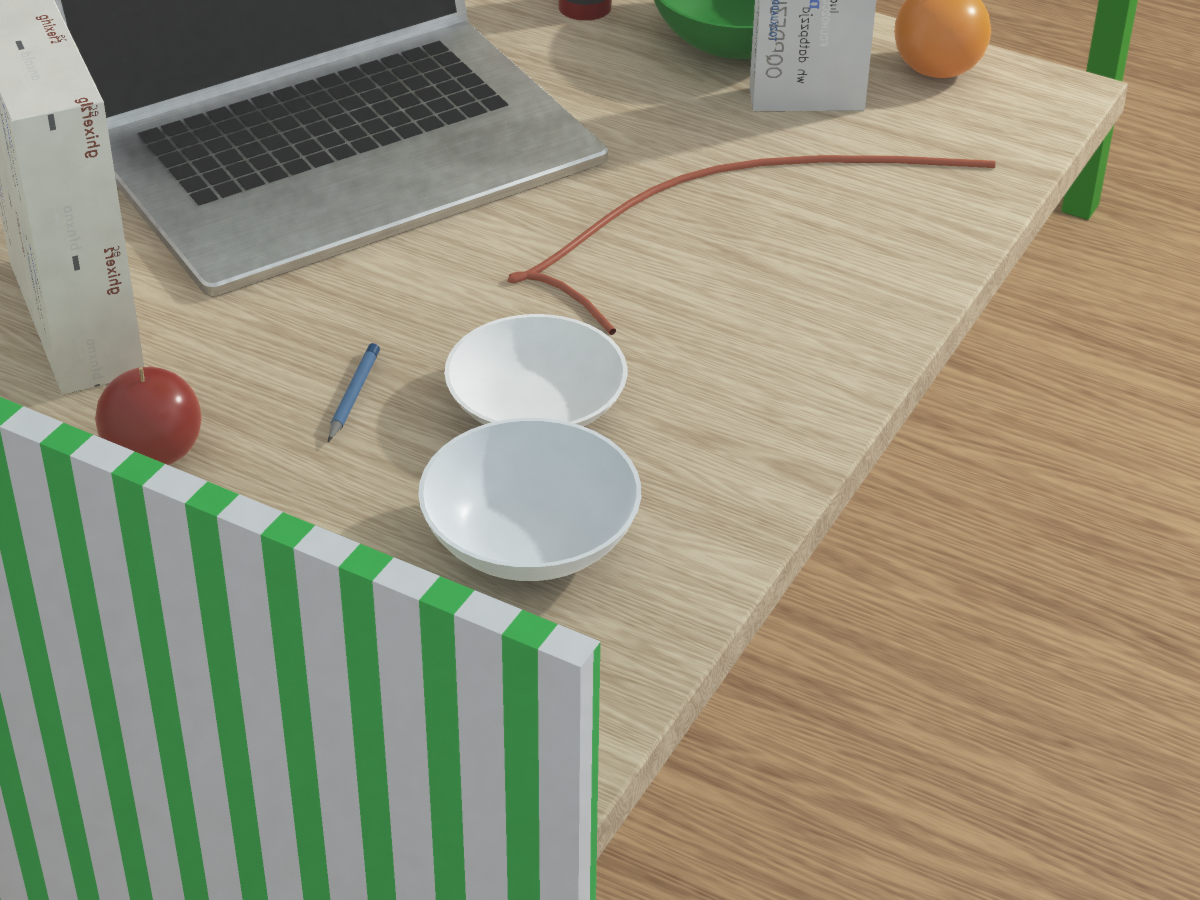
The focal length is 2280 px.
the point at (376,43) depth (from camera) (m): 1.84
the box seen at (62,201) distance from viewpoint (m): 1.43
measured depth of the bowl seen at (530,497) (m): 1.45
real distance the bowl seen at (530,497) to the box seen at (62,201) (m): 0.35
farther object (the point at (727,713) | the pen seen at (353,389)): point at (727,713)
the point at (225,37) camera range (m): 1.77
